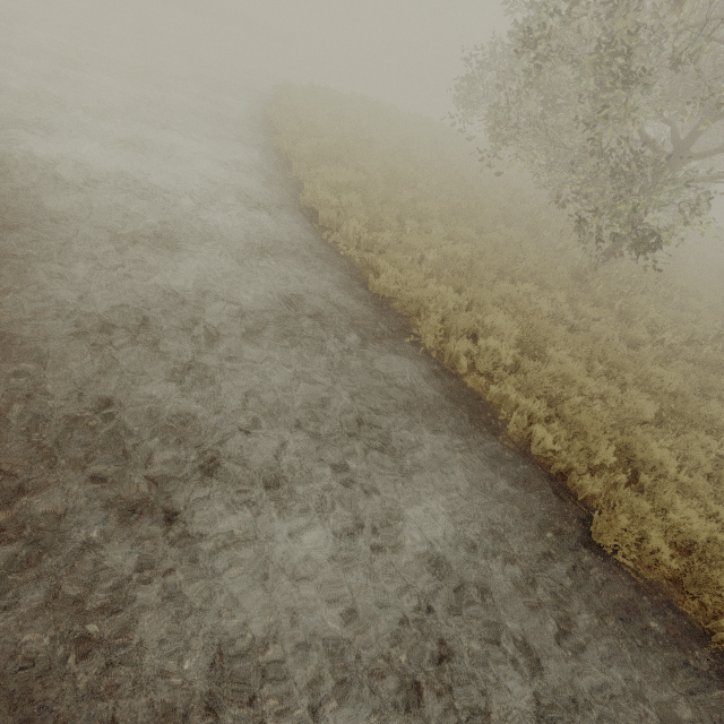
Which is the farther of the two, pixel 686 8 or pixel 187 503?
pixel 686 8

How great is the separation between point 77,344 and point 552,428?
6330 millimetres

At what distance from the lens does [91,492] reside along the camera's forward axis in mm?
3232

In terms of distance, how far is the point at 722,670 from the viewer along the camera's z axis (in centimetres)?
375

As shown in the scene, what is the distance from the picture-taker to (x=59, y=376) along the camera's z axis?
3.94m

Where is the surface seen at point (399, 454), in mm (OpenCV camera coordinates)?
(478, 1163, 4566)

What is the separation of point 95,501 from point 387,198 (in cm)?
1007

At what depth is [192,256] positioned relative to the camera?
6.31 m

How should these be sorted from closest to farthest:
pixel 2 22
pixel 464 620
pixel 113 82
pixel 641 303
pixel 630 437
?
pixel 464 620, pixel 630 437, pixel 641 303, pixel 113 82, pixel 2 22

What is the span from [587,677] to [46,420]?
573 cm

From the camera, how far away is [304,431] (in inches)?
173

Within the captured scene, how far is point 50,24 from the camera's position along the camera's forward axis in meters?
15.9

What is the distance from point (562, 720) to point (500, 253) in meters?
9.84

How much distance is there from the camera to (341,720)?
8.80 feet

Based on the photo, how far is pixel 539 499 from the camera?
4.67 metres

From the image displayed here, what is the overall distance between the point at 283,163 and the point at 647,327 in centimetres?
1130

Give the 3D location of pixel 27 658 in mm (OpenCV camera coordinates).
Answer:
(-2226, 1977, 2410)

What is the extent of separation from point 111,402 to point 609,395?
758 cm

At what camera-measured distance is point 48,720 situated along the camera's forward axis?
88.9 inches

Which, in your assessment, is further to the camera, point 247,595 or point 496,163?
point 496,163

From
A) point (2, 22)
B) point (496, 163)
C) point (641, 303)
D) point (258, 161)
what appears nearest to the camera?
point (641, 303)

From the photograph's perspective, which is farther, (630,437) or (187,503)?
(630,437)

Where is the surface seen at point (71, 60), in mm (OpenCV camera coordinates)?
(-10295, -10696, 12844)
